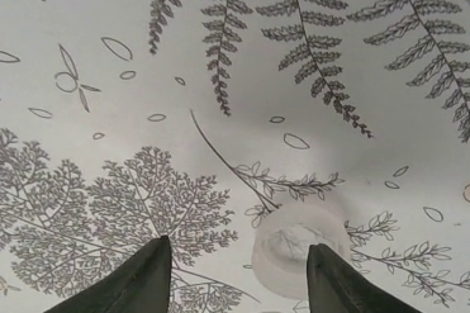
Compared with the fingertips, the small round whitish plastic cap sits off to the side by 0.024m right.
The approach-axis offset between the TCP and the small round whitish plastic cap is 0.019m.
